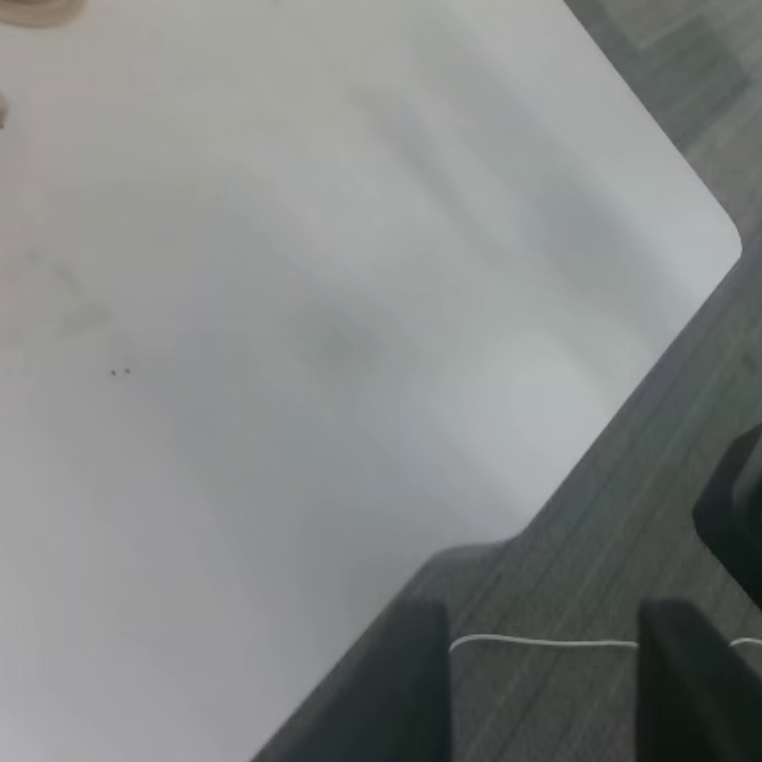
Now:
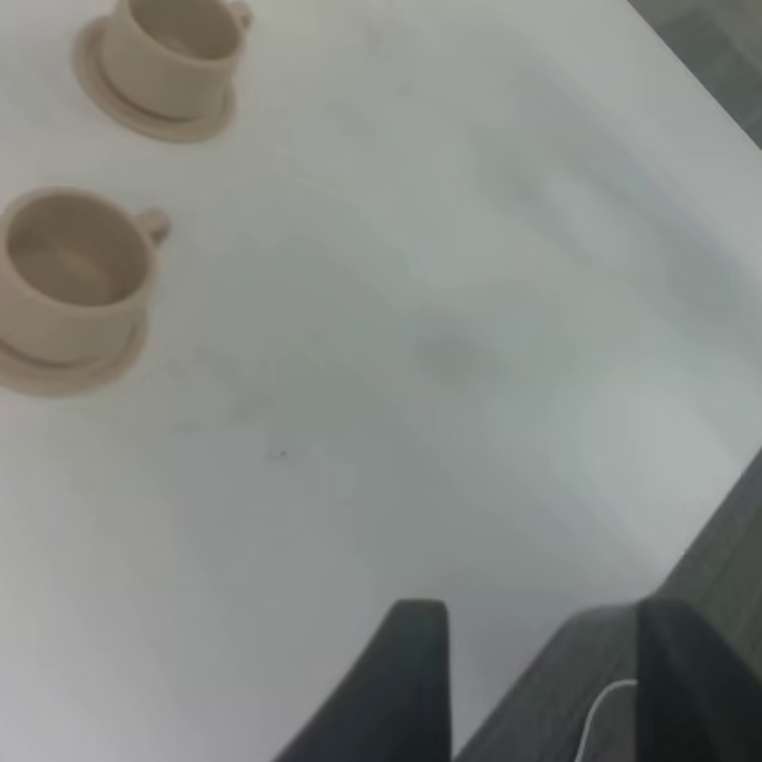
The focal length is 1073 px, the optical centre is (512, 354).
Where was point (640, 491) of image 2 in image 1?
[511, 431]
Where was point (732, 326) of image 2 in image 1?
[608, 272]
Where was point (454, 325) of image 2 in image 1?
[323, 248]
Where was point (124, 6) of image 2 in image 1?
out of view
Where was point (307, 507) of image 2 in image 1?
[154, 430]
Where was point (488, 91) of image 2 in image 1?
[366, 7]
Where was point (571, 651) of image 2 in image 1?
[435, 590]
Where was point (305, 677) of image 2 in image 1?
[146, 611]
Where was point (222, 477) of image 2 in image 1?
[58, 393]
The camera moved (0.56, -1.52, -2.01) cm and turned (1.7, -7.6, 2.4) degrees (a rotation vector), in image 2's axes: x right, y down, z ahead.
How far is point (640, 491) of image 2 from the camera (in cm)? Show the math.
Match in image 1: (511, 431)
Lens distortion: small
Without the rotation = (511, 431) rotated by (-1.7, 7.6, -2.4) degrees = (658, 461)
Parallax in y = 461 - 491 = -30 px
Pixels from centre = 461 - 354 = 107 px
Depth = (focal length × move down - pixels from centre × move ahead) / parallax = (1073 × (-1.52) - 107 × (-2.01)) / (-30) = (-1630.96 - (-215.07)) / (-30) = -1415.89 / (-30) = 47.2 cm
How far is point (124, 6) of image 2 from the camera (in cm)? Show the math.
Match in image 1: out of view, so can't triangulate
Estimated depth ≈ 40.8 cm
